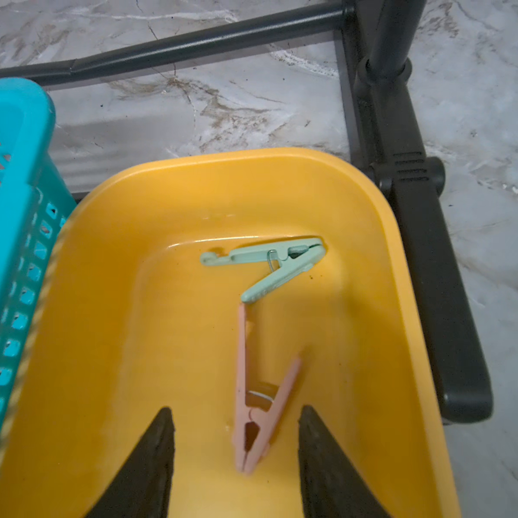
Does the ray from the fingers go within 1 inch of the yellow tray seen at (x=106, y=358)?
No
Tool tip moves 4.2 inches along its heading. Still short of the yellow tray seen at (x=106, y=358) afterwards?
No
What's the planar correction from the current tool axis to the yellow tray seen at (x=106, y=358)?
3.0 inches left and 1.4 inches down
